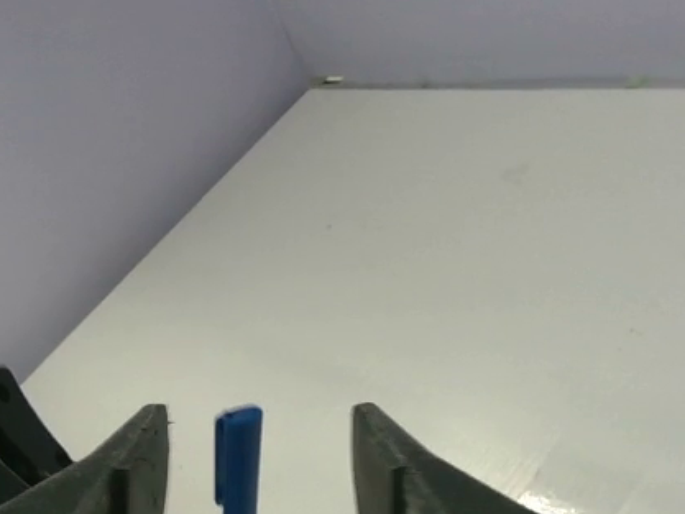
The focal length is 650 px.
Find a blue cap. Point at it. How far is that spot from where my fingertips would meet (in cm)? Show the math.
Where the fingertips would meet: at (260, 417), depth ≈ 15.0 cm
Blue cap: at (239, 429), depth ≈ 18.6 cm
Forward = object depth - fingertip depth = 18.6 - 15.0 = 3.6 cm
Right of the fingertips ≈ -0.6 cm
Down from the fingertips ≈ 0.7 cm
Total distance = √(forward² + right² + down²) = √(3.6² + (-0.6)² + 0.7²) = 3.7 cm
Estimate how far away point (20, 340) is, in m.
0.748
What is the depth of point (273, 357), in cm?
55.2
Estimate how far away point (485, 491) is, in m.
0.093
